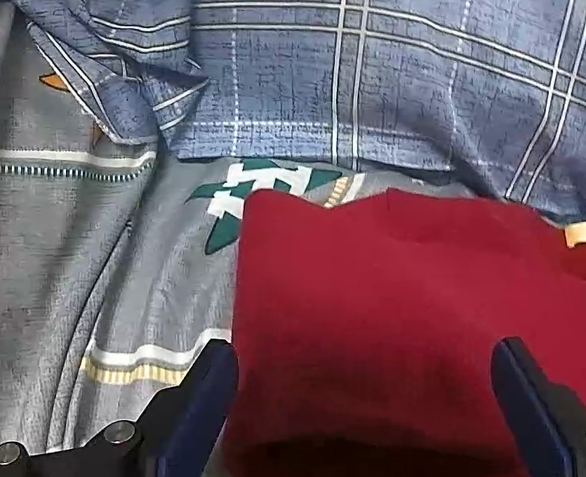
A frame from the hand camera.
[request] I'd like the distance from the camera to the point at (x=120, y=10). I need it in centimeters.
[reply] Roughly 24.4 centimeters from the viewpoint.
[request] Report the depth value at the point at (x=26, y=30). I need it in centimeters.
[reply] Depth: 22.0 centimeters.
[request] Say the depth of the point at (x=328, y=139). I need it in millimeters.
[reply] The camera is 299 millimeters from the point at (x=328, y=139).
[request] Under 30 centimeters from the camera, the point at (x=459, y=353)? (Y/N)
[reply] Y
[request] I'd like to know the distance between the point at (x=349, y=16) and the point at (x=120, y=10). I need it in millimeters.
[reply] I'd say 152 millimeters.
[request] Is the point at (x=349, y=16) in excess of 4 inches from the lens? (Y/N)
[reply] Y
